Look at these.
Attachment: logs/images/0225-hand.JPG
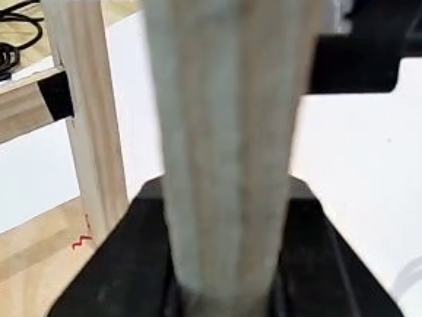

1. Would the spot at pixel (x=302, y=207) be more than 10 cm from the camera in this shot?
no
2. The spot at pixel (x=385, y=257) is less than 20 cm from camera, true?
no
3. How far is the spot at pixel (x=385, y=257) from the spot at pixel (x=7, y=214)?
roughly 27.0 cm
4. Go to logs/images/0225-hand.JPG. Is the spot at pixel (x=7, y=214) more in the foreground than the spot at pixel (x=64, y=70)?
no
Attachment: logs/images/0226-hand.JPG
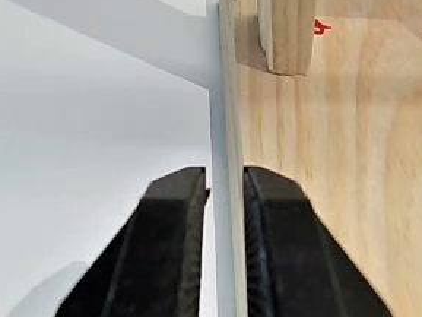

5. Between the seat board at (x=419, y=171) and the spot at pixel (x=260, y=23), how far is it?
That's roughly 8.4 cm.
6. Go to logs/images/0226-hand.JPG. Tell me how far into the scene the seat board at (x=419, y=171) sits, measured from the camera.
That's 16.8 cm.
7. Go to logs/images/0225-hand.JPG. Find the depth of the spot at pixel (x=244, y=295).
Roughly 6.0 cm from the viewpoint.
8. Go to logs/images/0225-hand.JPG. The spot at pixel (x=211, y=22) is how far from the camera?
Close to 4.0 cm.
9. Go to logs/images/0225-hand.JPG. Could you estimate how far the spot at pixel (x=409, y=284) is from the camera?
Roughly 26.1 cm from the viewpoint.
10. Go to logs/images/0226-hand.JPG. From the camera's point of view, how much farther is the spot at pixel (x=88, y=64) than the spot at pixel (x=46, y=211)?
Depth difference is 3.7 cm.
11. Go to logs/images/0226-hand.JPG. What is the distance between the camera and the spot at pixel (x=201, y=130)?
The spot at pixel (x=201, y=130) sits about 20.1 cm away.
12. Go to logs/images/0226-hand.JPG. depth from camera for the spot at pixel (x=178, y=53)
I'd say 22.1 cm.
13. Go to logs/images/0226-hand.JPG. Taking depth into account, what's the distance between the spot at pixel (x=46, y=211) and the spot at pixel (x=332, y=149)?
approx 11.1 cm
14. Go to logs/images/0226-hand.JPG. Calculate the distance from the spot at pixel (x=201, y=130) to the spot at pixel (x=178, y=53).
That's roughly 4.5 cm.
